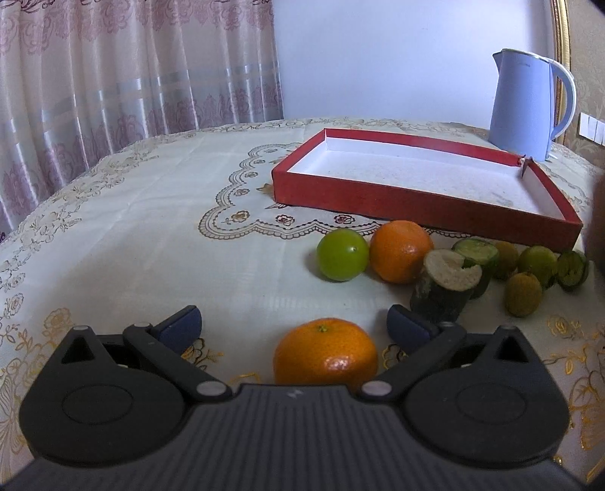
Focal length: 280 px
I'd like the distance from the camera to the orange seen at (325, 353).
99 millimeters
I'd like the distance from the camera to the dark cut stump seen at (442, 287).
128 millimeters
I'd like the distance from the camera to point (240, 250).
218 millimeters
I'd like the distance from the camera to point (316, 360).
97 millimeters
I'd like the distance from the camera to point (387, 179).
309 millimeters
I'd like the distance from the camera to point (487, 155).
320 millimeters
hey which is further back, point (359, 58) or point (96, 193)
point (359, 58)
